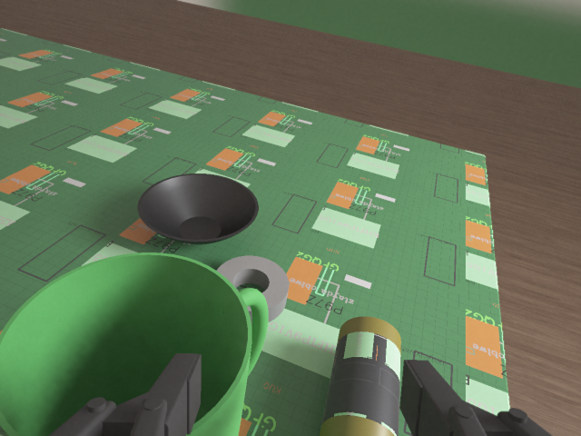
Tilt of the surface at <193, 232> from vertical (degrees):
90°
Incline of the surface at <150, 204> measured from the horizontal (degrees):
47°
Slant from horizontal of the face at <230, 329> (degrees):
89°
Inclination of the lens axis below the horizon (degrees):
36°
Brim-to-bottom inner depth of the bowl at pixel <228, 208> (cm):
3.3 centimetres
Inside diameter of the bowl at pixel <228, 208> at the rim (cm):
11.4 centimetres
